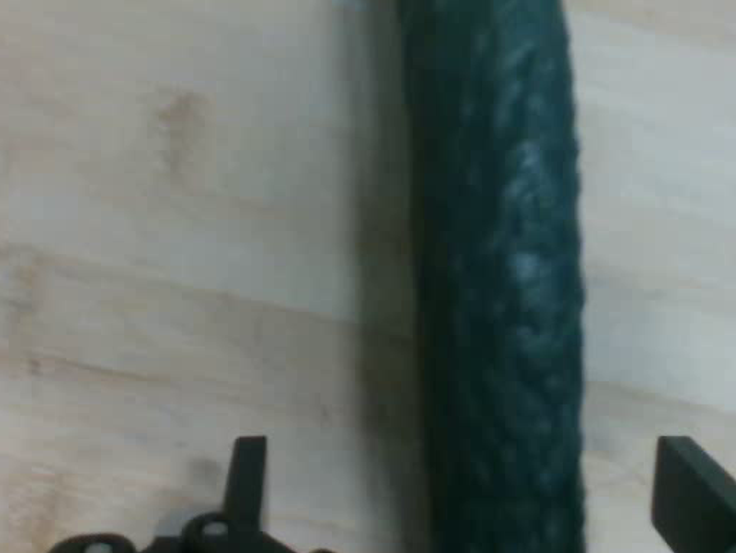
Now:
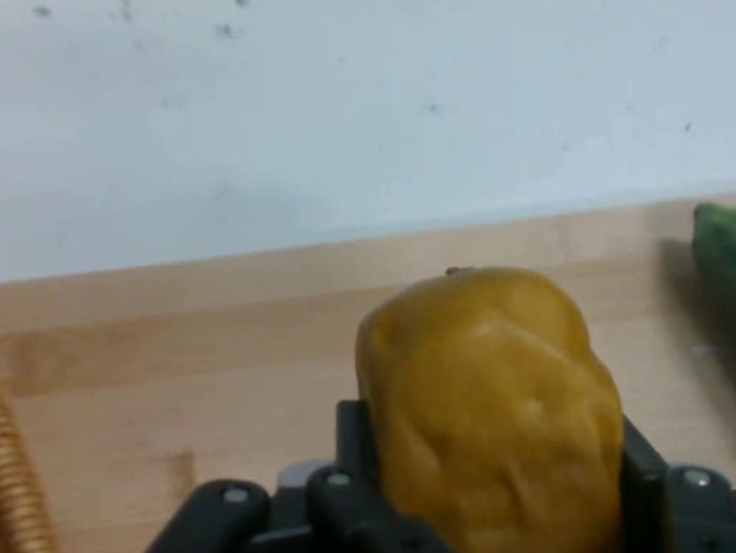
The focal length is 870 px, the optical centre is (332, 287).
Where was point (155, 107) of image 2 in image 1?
out of view
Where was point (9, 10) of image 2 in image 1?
out of view
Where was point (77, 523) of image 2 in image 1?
out of view
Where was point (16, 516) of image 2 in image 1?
out of view
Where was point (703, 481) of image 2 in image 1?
on the gripper
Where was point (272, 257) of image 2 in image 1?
out of view
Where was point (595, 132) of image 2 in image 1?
out of view
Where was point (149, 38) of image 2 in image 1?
out of view
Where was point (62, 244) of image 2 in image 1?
out of view
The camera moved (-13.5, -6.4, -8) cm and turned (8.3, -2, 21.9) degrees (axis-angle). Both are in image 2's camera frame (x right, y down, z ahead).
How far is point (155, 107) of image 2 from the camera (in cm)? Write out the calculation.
Match in image 1: out of view, so can't triangulate
Depth by eye ≈ 35.2 cm
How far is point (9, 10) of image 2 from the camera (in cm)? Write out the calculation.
Match in image 1: out of view, so can't triangulate
Depth by eye ≈ 36.4 cm
